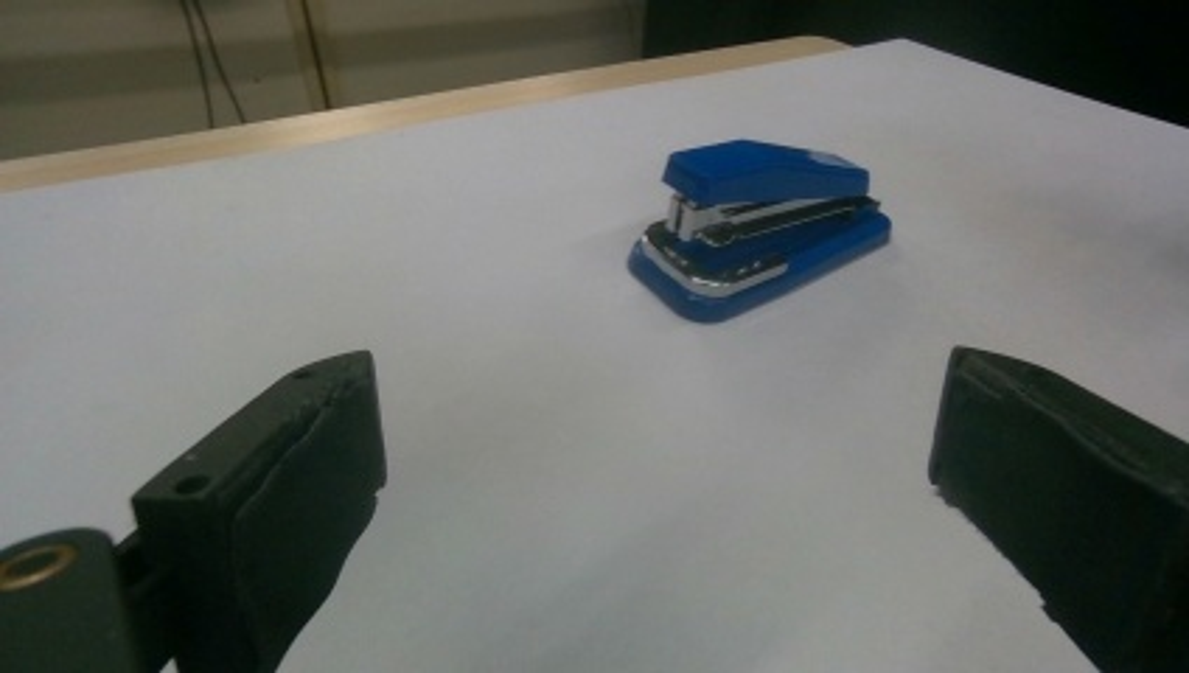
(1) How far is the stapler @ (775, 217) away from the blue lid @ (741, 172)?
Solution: 42 mm
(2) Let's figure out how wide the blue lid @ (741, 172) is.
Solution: 23 mm
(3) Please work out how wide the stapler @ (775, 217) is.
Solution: 70 mm
